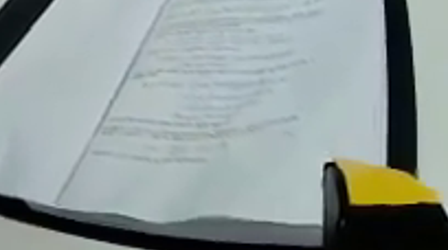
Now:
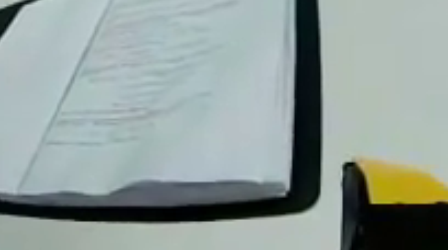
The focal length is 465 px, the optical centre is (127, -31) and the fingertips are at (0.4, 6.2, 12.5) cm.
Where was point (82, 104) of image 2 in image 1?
[136, 110]
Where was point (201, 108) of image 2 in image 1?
[284, 134]
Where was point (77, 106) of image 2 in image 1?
[131, 112]
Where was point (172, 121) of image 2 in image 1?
[249, 145]
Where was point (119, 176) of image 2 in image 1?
[184, 204]
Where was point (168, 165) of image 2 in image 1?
[244, 198]
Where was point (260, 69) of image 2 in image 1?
[349, 94]
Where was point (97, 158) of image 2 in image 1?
[156, 178]
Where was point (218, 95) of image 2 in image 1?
[303, 120]
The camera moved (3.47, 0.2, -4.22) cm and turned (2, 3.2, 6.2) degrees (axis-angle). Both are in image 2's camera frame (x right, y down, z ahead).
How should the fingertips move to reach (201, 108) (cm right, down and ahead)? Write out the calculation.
In image 1: (284, 134)
Lens distortion: too large to triangulate
Depth by eye ≈ 26.8 cm
Right of the camera ≈ 4.5 cm
Down from the camera ≈ 8.4 cm
Offset = (right, down, depth) - fingertips = (4.5, 8.4, 26.8) - (0.4, 6.2, 12.5) = (4.1, 2.2, 14.3) cm
Between the fingers? no
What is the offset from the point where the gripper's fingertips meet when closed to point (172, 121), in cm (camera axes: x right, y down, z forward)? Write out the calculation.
In image 1: (249, 145)
Lens distortion: too large to triangulate
Depth by eye ≈ 27.4 cm
Right of the camera ≈ 2.8 cm
Down from the camera ≈ 9.4 cm
Offset = (right, down, depth) - fingertips = (2.8, 9.4, 27.4) - (0.4, 6.2, 12.5) = (2.4, 3.2, 14.9) cm
Between the fingers? no
